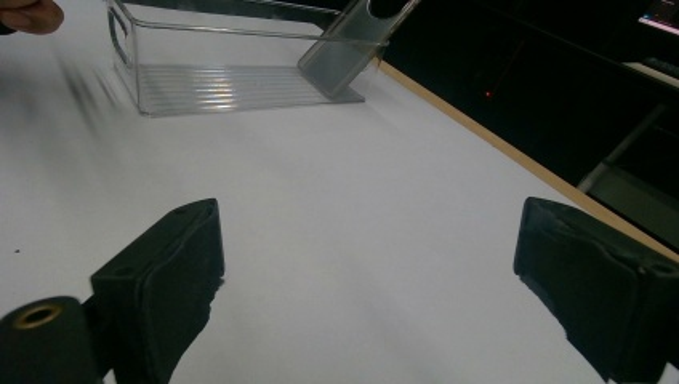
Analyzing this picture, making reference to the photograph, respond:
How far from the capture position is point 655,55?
1.252m

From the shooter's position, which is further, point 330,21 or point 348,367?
point 330,21

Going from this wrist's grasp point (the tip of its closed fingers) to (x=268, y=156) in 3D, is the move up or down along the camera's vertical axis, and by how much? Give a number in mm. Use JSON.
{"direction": "up", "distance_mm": 38}

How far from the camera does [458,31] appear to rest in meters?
1.510

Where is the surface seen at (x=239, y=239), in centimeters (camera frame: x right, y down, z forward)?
(-6.0, 2.8, 21.0)

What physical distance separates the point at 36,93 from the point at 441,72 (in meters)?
1.634

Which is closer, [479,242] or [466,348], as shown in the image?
[466,348]

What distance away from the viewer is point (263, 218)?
0.750ft

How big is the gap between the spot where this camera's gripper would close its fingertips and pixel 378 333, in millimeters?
103

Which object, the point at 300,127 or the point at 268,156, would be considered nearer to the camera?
the point at 268,156

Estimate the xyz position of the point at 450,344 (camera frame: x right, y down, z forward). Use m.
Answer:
(0.064, 0.086, 0.195)

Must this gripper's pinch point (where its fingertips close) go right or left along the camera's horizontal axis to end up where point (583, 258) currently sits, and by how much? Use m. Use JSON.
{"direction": "right", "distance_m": 0.043}

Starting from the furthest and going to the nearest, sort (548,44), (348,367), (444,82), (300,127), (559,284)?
(444,82)
(548,44)
(300,127)
(348,367)
(559,284)

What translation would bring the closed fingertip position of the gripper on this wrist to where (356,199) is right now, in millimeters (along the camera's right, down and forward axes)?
(5, -3, 159)

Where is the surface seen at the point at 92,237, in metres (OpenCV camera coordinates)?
(-0.130, 0.024, 0.183)

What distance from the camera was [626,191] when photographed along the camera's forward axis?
1.382 meters

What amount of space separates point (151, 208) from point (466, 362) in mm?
202

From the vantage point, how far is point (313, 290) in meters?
0.197

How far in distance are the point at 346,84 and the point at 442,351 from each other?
0.297 meters

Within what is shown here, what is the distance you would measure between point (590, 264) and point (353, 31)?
1.293ft

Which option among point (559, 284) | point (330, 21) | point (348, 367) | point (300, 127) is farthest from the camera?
point (330, 21)

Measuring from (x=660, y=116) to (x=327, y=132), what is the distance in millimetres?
1474

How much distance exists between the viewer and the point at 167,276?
6.4cm

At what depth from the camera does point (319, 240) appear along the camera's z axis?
0.227 meters

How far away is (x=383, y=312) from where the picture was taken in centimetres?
19.9

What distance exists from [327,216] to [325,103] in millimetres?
184

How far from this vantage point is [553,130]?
1.537 m
